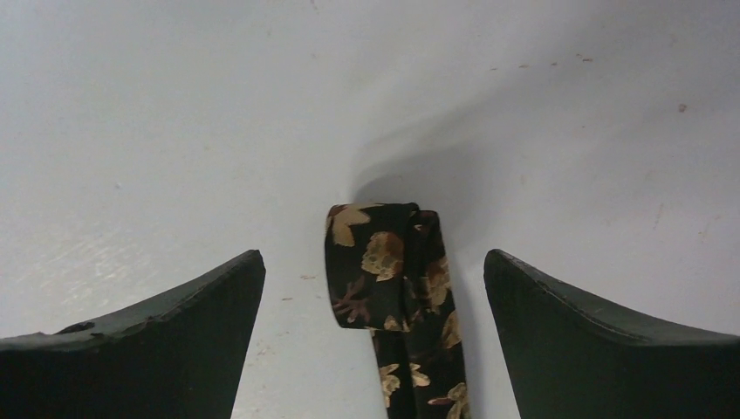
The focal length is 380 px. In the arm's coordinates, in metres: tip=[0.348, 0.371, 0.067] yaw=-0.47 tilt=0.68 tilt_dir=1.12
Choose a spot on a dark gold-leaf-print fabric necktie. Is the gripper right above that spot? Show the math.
Dark gold-leaf-print fabric necktie: pixel (384, 248)
Where the gripper would land: (372, 243)
Gap right in the picture ≈ 0.006 m
Gap up in the picture ≈ -0.003 m
Picture right, in the arm's axes = (cos(yaw), sin(yaw)) = (cos(-0.47), sin(-0.47)) = (0.892, -0.453)
Picture up, in the arm's axes = (-sin(yaw), cos(yaw)) = (0.453, 0.892)
Move = gap right * picture right + gap up * picture up = 0.006 * (0.892, -0.453) + (-0.003) * (0.453, 0.892) = (0.004, -0.005) m
Goal = tip + move = (0.348, 0.371) + (0.004, -0.005) = (0.352, 0.366) m
Distance to move = sqrt(0.004^2 + (-0.005)^2) = 0.006 m
Lined up (within 0.02 m)? 0.006 < 0.02, so yes
